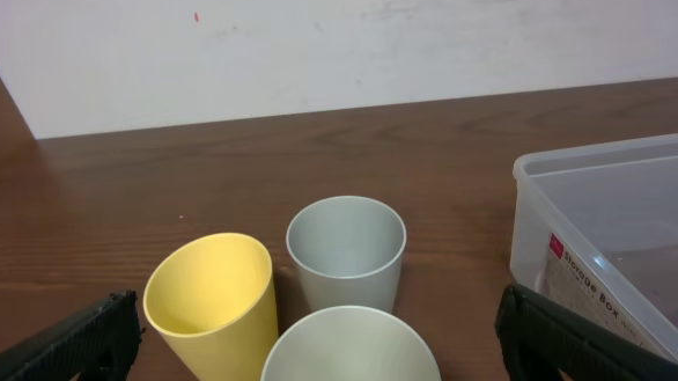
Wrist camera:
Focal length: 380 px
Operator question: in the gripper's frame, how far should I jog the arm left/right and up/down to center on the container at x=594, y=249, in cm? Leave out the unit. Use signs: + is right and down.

(14.4, 4.6)

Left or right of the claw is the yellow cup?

left

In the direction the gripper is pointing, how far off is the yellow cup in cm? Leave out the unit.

13.3

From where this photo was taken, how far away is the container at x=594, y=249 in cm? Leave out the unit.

19.1

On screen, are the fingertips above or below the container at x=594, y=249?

below

